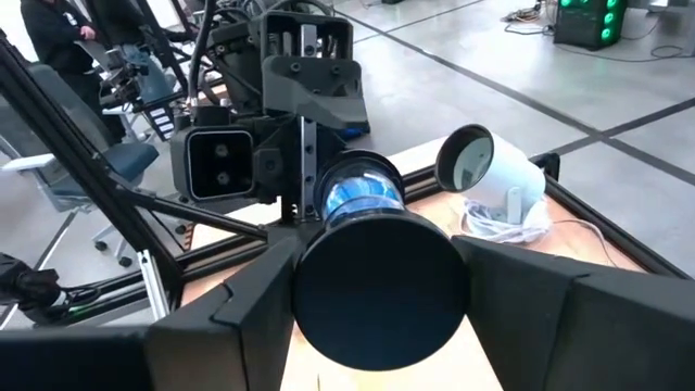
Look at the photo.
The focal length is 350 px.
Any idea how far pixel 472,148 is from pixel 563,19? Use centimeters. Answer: 338.7
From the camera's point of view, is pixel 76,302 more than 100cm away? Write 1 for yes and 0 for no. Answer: 0
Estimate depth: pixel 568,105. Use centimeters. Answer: 239.9
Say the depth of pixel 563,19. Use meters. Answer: 3.086
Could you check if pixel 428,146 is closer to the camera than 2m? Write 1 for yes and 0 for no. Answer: 1
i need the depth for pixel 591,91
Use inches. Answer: 96.8
